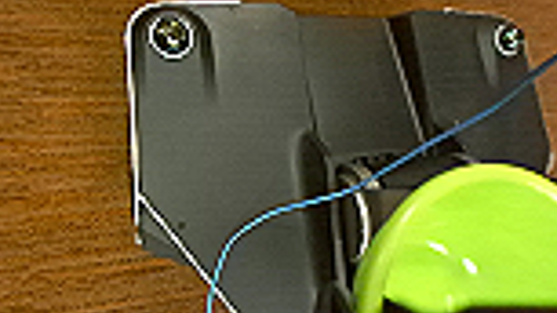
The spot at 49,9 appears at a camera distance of 60.5 centimetres.
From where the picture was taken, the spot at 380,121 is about 51.5 centimetres away.
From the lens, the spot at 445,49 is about 53.3 centimetres away.
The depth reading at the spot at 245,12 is 45.6 centimetres.
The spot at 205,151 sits 41.0 centimetres from the camera.
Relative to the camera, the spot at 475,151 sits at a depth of 51.6 centimetres.
